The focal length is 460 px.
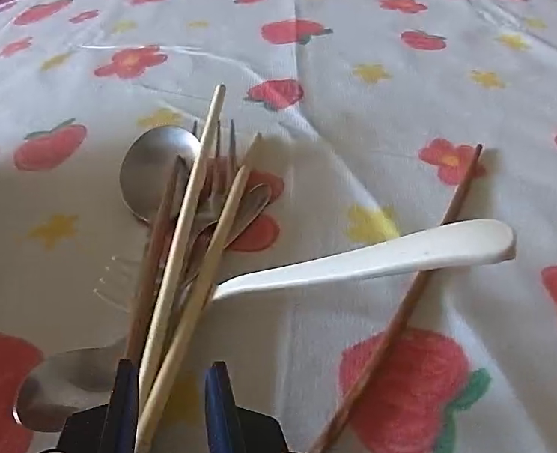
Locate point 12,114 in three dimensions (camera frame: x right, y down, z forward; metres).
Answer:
(-0.191, -0.087, 0.293)

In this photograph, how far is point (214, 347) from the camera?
159 mm

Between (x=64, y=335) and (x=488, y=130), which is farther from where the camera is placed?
(x=488, y=130)

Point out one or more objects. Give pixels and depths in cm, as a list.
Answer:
- white spoon (370, 260): 12.6 cm
- round metal spoon (159, 165): 20.8 cm
- fork (221, 165): 21.5 cm
- dark brown chopstick (406, 297): 16.7 cm

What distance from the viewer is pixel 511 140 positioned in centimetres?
23.2

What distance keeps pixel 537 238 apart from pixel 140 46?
316 millimetres

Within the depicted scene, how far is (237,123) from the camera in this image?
252 mm

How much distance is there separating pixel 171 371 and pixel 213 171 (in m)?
0.096

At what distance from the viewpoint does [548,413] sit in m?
0.133

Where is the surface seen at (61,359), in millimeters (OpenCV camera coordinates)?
(-71, 44, 137)

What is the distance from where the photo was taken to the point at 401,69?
28.6 centimetres

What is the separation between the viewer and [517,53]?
0.306 meters

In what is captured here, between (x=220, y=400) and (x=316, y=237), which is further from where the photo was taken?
(x=316, y=237)

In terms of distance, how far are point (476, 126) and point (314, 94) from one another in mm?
97

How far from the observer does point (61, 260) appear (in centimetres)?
19.1

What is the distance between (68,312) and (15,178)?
11.5 centimetres

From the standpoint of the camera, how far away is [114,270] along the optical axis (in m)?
0.185

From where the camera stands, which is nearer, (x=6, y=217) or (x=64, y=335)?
(x=64, y=335)
